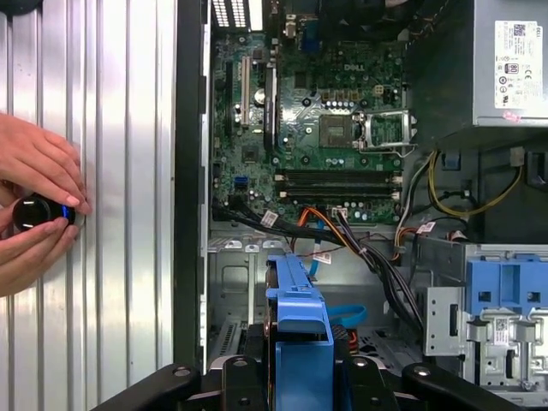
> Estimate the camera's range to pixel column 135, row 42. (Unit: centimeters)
45.6
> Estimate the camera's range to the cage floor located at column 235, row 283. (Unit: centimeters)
45.1
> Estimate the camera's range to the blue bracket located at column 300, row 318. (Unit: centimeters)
12.9
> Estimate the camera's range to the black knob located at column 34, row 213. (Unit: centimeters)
40.2
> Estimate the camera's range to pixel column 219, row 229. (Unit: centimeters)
44.5
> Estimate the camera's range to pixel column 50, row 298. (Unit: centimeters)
45.4
